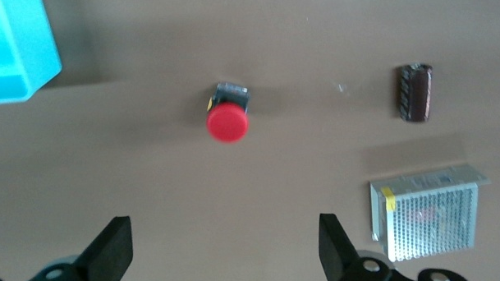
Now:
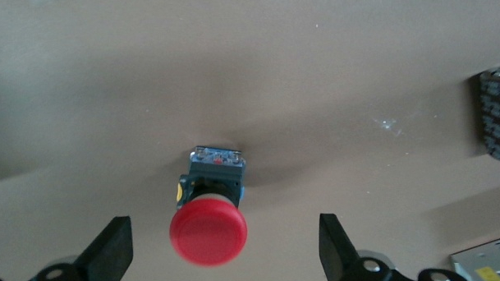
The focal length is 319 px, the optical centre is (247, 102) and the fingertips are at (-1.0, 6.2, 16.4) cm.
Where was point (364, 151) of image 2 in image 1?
[324, 103]
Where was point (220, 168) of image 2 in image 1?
[235, 95]
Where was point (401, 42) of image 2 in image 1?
[357, 37]
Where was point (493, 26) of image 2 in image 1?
[415, 37]
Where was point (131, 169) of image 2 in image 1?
[177, 90]
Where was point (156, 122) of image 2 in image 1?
[198, 62]
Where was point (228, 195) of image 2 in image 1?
[239, 107]
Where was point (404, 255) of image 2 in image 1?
[341, 177]
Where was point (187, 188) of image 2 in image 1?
[216, 100]
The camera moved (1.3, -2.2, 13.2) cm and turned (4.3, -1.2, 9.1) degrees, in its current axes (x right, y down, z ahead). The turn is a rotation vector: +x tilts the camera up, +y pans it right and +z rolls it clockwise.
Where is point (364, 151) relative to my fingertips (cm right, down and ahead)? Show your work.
Same point in image 1: (324, 103)
Lens distortion: small
Without the rotation = (324, 103) rotated by (-4.3, 1.2, -9.1) degrees = (332, 114)
Disparity in y = 114 - 151 = -37 px
Pixels from centre = 114 - 102 = 12 px
Depth = (focal length * move down - pixels from centre * move ahead) / disparity = (319 * (-2.2) - 12 * 13.2) / (-37) = (-701.8 - 158.4) / (-37) = -860.2 / (-37) = 23.2 cm
Right of the camera = (x - centre x) * depth / focal length = (364 - 247) * 23.2 / 319 = 8.5 cm
Down from the camera = (y - centre y) * depth / focal length = (151 - 102) * 23.2 / 319 = 3.6 cm
From the fingertips = (right, down, depth) - fingertips = (8.5, 3.6, 23.2) - (-1.0, 6.2, 16.4) = (9.5, -2.6, 6.8) cm
Between the fingers? no
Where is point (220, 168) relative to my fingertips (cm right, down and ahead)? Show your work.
Same point in image 1: (235, 95)
Lens distortion: small
Without the rotation = (235, 95) rotated by (-4.3, 1.2, -9.1) degrees = (243, 120)
Disparity in y = 120 - 168 = -48 px
Pixels from centre = 120 - 102 = 18 px
Depth = (focal length * move down - pixels from centre * move ahead) / disparity = (319 * (-2.2) - 18 * 13.2) / (-48) = (-701.8 - 237.6) / (-48) = -939.4 / (-48) = 19.6 cm
Right of the camera = (x - centre x) * depth / focal length = (220 - 247) * 19.6 / 319 = -1.7 cm
Down from the camera = (y - centre y) * depth / focal length = (168 - 102) * 19.6 / 319 = 4.1 cm
From the fingertips = (right, down, depth) - fingertips = (-1.7, 4.1, 19.6) - (-1.0, 6.2, 16.4) = (-0.7, -2.1, 3.2) cm
Between the fingers? no
